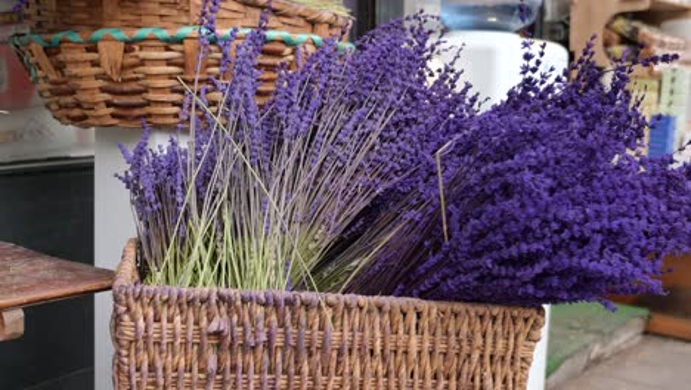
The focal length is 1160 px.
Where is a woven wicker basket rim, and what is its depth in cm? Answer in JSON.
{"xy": [296, 297], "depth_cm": 118.5}
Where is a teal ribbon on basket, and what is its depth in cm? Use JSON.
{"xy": [155, 34], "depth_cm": 147.9}
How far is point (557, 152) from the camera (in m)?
1.190
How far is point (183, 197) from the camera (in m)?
1.296
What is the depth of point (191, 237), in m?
1.296
